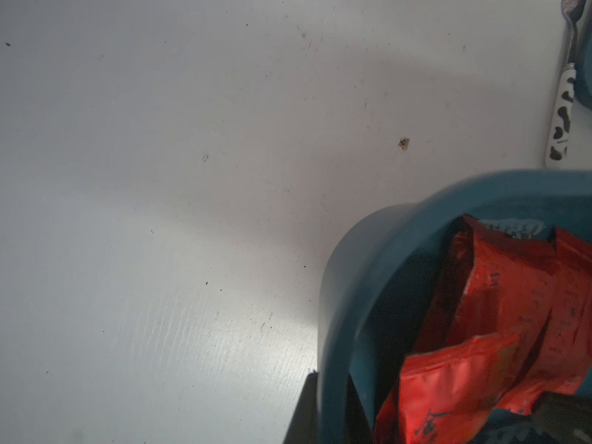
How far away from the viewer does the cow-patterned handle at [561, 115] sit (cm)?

22.3cm

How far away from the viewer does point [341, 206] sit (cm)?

21.1cm

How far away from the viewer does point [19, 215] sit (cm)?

18.8cm

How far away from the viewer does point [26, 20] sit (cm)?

18.8cm

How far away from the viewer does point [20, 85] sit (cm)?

18.7cm

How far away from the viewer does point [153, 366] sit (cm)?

19.9cm

